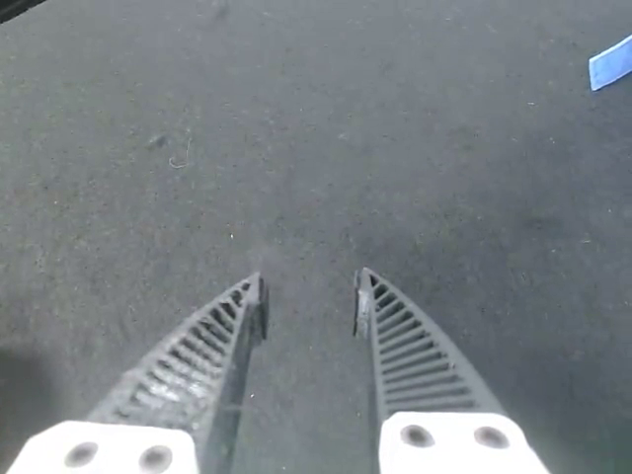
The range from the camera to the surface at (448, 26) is 270 mm.
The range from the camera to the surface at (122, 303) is 222 mm.
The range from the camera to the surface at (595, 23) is 251 mm.
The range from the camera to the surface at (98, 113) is 287 mm.
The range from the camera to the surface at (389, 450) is 80 mm.
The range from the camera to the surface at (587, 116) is 226 mm.
